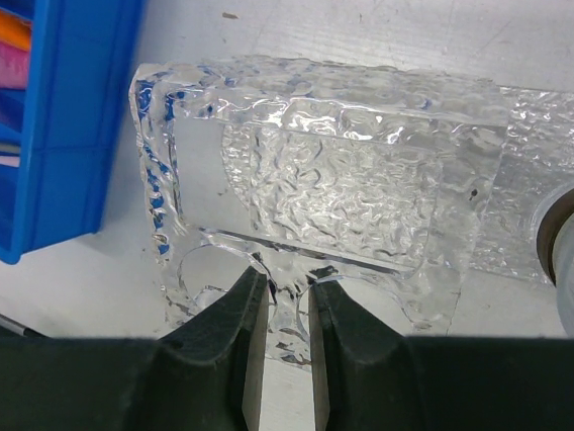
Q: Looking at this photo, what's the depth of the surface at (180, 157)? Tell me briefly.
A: Maybe 12.3 cm.
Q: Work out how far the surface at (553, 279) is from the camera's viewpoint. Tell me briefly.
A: Around 19.0 cm.
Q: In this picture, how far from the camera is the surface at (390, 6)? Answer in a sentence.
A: It's about 25.2 cm away.
